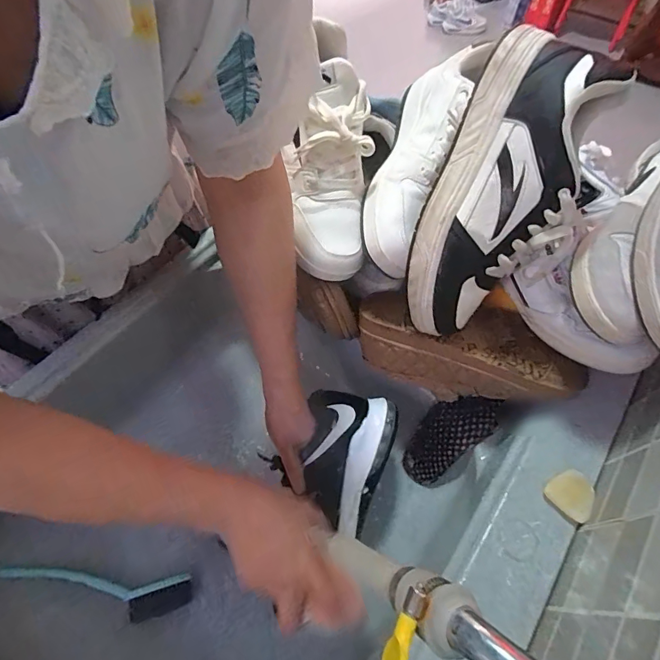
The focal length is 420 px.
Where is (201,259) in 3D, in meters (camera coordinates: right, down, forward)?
(-0.176, -0.096, 0.569)

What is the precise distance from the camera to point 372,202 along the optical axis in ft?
1.456

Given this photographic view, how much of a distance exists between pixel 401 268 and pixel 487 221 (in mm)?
98

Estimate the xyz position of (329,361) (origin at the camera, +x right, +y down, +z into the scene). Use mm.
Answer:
(-1, 49, 648)

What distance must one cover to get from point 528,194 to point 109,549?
2.091ft

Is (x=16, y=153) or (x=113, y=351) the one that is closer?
(x=16, y=153)

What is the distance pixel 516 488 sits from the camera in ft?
1.344

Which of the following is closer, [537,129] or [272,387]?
[537,129]

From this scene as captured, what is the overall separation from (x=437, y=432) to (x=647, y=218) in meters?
0.320

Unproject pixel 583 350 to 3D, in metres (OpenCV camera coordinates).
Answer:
(0.251, 0.021, 0.412)

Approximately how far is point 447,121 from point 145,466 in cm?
42.1

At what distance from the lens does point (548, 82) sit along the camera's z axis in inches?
13.23

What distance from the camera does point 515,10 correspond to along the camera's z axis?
2.160 metres

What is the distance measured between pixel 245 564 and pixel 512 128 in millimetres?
439

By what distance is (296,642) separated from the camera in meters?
0.480

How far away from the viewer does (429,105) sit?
0.456 metres

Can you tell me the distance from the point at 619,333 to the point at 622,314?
0.058ft

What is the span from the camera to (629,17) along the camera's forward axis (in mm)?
1850

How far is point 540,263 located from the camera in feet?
1.368

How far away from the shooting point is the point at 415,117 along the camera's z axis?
481 millimetres

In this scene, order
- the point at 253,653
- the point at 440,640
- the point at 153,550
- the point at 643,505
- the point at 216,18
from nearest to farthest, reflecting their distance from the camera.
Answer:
the point at 440,640 < the point at 216,18 < the point at 643,505 < the point at 253,653 < the point at 153,550

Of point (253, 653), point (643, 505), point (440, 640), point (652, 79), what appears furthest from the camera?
point (652, 79)

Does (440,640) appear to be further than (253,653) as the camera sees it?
No
